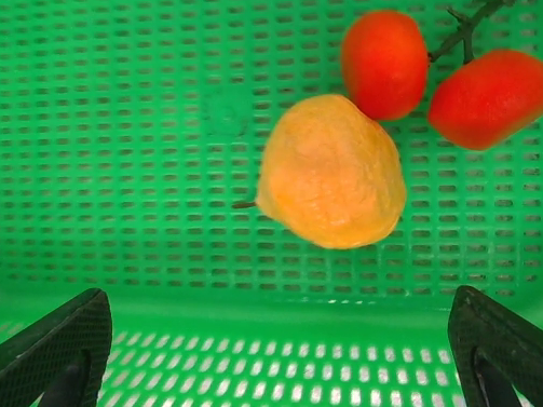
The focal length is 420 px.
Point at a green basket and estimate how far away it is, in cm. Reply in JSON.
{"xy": [119, 45], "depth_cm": 21.3}
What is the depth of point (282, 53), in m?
0.197
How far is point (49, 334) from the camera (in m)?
0.071
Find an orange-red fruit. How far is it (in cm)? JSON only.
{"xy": [505, 89], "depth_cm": 14.8}
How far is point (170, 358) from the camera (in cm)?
18.3
